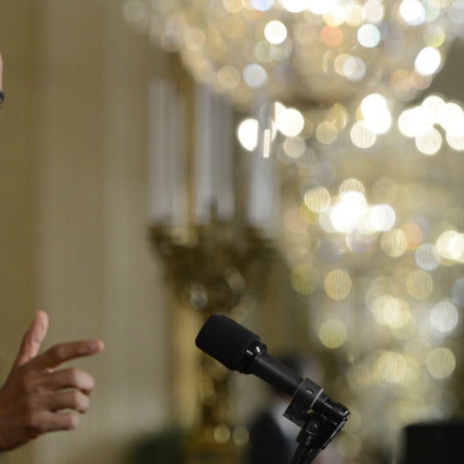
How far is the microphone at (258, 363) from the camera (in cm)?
510.4
